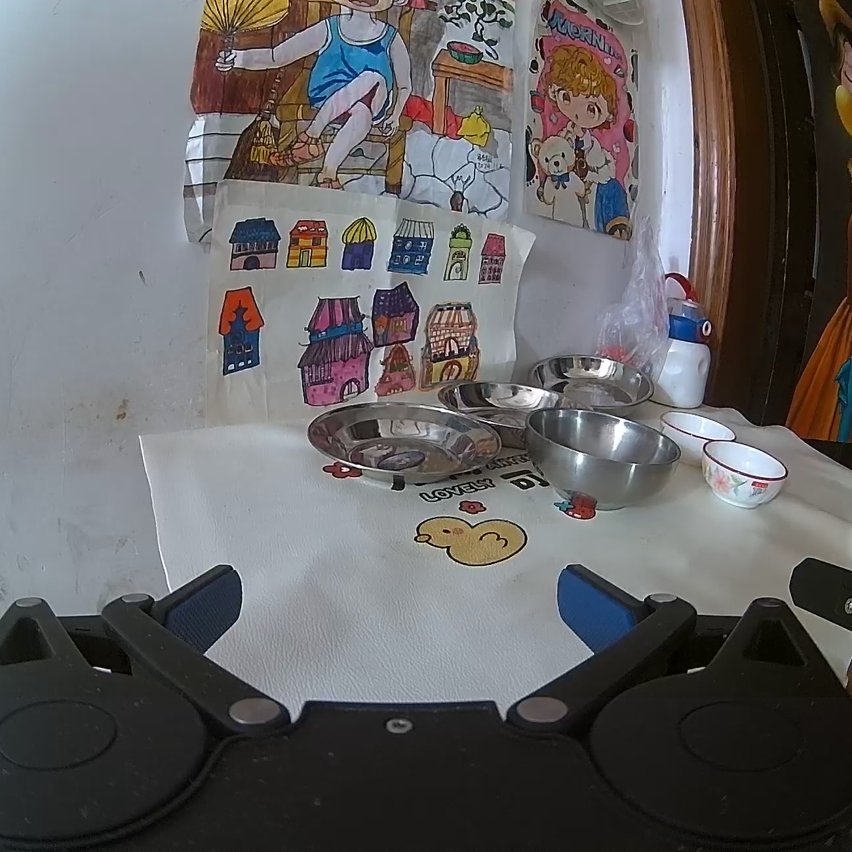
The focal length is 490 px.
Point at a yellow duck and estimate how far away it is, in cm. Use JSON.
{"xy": [490, 542], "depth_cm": 30.6}
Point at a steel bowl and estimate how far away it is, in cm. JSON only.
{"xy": [584, 468], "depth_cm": 32.5}
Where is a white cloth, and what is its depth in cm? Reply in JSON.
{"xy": [355, 611], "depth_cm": 23.9}
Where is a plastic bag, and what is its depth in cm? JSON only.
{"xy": [632, 329], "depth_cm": 62.9}
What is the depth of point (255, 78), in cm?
34.1
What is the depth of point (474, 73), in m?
0.447
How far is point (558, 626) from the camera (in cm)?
23.4
